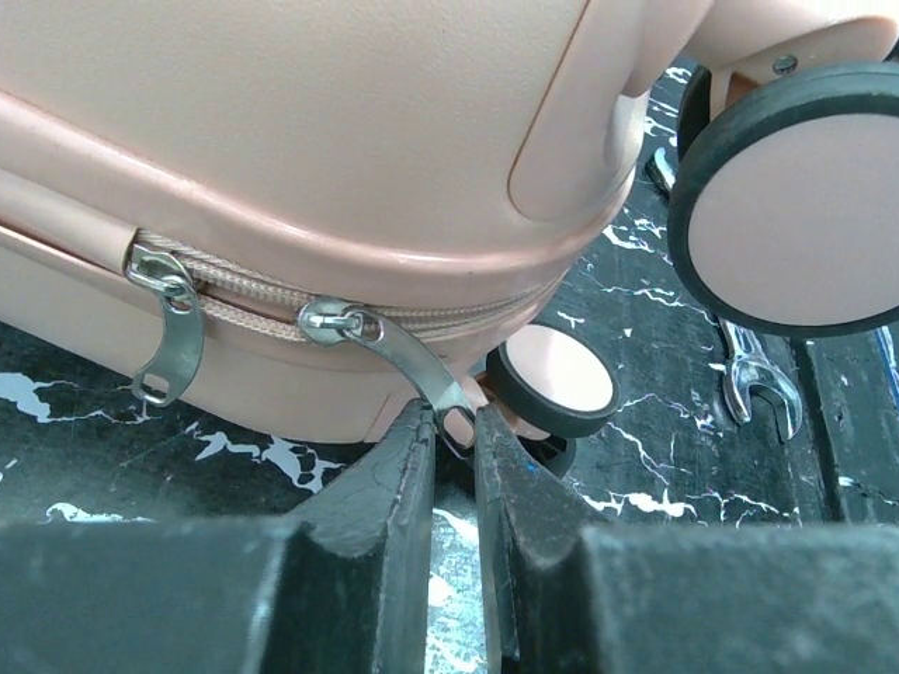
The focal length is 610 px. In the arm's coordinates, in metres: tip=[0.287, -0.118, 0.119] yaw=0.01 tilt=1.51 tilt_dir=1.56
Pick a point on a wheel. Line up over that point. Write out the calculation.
Wheel: at (842, 195)
Going straight down, the gripper lands at: (367, 539)
Offset right in the picture ≈ 0.047 m
Offset up in the picture ≈ 0.013 m
Picture right, in the arm's axes = (cos(yaw), sin(yaw)) = (cos(0.01), sin(0.01)) = (1.000, 0.010)
Picture up, in the arm's axes = (-sin(yaw), cos(yaw)) = (-0.010, 1.000)
Move = offset right × picture right + offset up × picture up = 0.047 × (1.000, 0.010) + 0.013 × (-0.010, 1.000) = (0.047, 0.013) m
Target = tip + move = (0.287, -0.118) + (0.047, 0.013) = (0.334, -0.105) m
Length of the move = √(0.047² + 0.013²) = 0.049 m
Already lined up (within 0.02 m)? 0.049 ≥ 0.02, so no
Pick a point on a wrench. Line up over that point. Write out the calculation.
Wrench: at (755, 375)
Going straight down, the gripper lands at: (367, 539)
Offset right in the picture ≈ 0.211 m
Offset up in the picture ≈ 0.113 m
Picture right, in the arm's axes = (cos(yaw), sin(yaw)) = (cos(0.01), sin(0.01)) = (1.000, 0.010)
Picture up, in the arm's axes = (-sin(yaw), cos(yaw)) = (-0.010, 1.000)
Move = offset right × picture right + offset up × picture up = 0.211 × (1.000, 0.010) + 0.113 × (-0.010, 1.000) = (0.210, 0.115) m
Target = tip + move = (0.287, -0.118) + (0.210, 0.115) = (0.497, -0.003) m
Length of the move = √(0.210² + 0.115²) = 0.239 m
Already lined up (within 0.02 m)? 0.239 ≥ 0.02, so no
